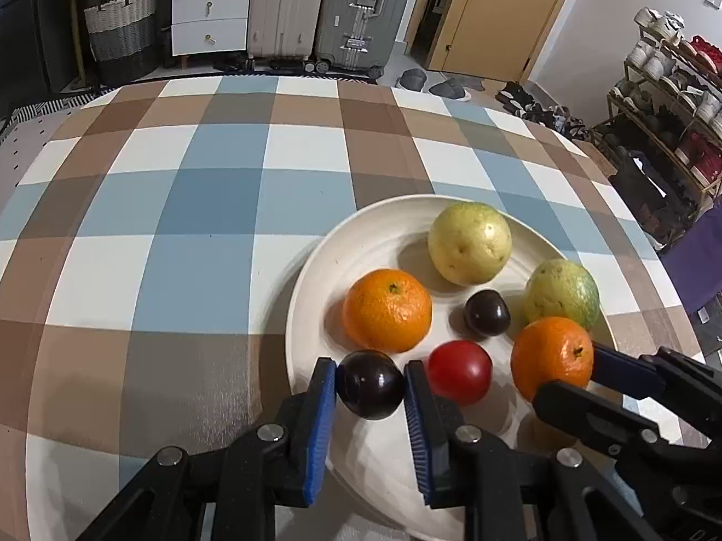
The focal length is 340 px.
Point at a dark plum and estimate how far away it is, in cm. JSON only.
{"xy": [370, 385], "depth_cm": 11.2}
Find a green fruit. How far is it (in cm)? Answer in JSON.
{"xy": [561, 293], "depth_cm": 16.2}
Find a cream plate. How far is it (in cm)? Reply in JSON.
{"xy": [380, 234], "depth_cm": 19.4}
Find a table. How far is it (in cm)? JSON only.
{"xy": [161, 224], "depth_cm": 18.1}
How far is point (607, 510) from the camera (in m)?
0.047
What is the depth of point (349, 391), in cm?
11.5
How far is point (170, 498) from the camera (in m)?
0.053
